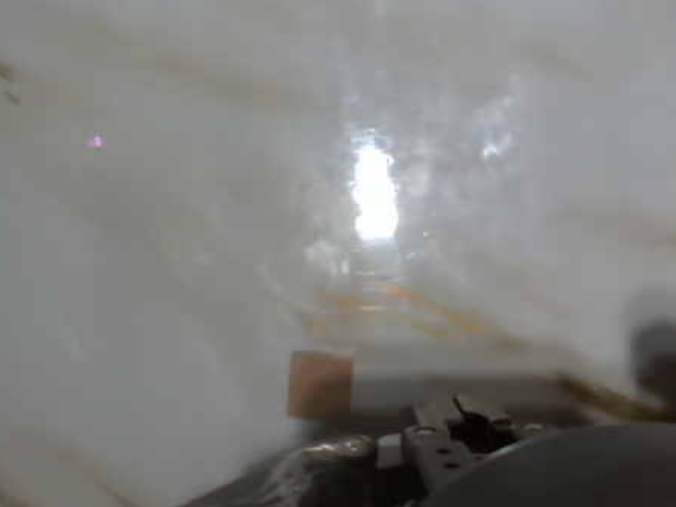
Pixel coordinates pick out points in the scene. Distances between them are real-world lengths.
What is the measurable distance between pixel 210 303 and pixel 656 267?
0.504ft

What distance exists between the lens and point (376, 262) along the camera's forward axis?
0.239 meters

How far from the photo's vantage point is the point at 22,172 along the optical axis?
0.246 m

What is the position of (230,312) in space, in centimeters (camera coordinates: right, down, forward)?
(-3.7, 2.1, 24.0)

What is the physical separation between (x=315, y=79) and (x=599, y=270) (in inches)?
4.65

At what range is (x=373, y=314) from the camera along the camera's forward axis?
238mm

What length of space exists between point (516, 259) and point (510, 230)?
1.0 centimetres

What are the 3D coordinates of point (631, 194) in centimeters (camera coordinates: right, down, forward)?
(10.0, -2.0, 23.7)

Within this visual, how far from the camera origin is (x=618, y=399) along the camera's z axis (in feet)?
0.766

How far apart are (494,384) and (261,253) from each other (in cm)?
9.2

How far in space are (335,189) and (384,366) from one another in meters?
0.064

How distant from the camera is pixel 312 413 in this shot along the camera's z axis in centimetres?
23.6

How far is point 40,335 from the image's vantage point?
242 millimetres

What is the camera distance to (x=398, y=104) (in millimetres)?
243

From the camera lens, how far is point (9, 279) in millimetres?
244

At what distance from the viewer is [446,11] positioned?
0.244m

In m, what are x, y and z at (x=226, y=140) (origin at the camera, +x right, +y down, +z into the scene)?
(-0.040, -0.040, 0.244)

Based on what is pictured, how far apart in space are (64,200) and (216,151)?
57mm
